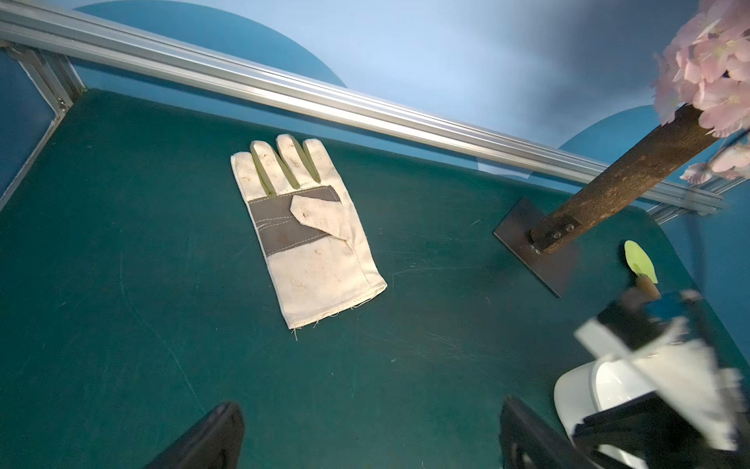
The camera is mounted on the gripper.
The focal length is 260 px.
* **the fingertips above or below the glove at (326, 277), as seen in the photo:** below
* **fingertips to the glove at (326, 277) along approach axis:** 0.20 meters
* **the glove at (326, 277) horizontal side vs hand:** left
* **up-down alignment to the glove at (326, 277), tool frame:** down by 0.08 meters
